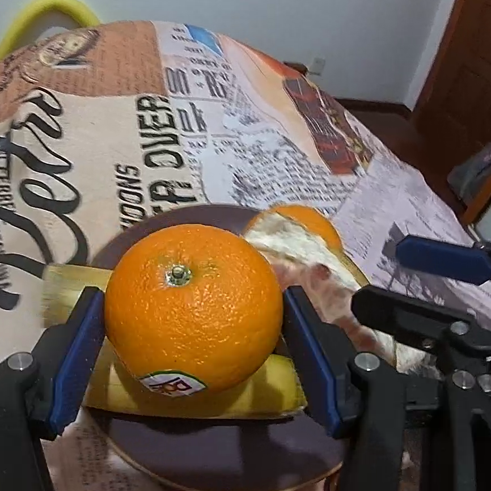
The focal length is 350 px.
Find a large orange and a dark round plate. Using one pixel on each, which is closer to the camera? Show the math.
Large orange: at (193, 310), depth: about 9.6 cm
Dark round plate: at (249, 458), depth: about 13.5 cm
Comparison: 9.6 < 13.5
Answer: large orange
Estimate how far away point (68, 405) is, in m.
0.070
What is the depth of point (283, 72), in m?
0.549
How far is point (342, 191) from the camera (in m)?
0.330
